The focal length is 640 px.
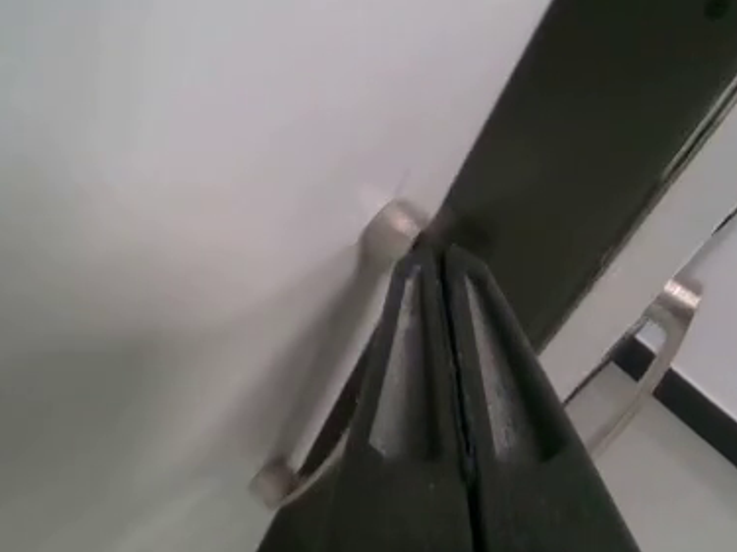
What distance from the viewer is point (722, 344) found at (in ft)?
3.523

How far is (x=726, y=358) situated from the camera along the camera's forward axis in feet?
3.537

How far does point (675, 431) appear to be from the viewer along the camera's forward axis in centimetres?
114.6

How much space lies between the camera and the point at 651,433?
1.122 m
